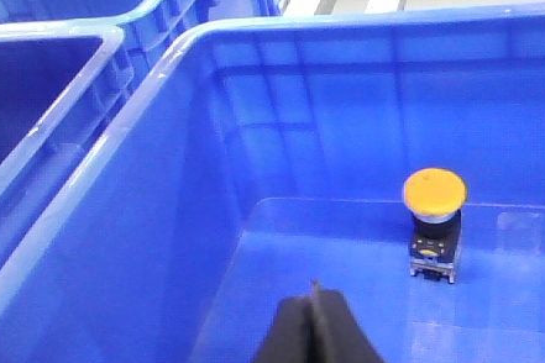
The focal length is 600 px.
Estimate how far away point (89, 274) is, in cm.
29.5
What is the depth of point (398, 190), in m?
0.451
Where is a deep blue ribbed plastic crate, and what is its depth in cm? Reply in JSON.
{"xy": [247, 174], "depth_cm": 46.1}
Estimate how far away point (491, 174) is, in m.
0.419
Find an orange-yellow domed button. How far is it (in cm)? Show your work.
Position in the image: (434, 193)
Edges: (403, 191), (466, 191)
Size in pixels = 466 - 403 = 63 px
True size: about 3.7 cm
Depth = focal length * true size / size in pixels = 600 * 3.7 / 63 = 35.2 cm
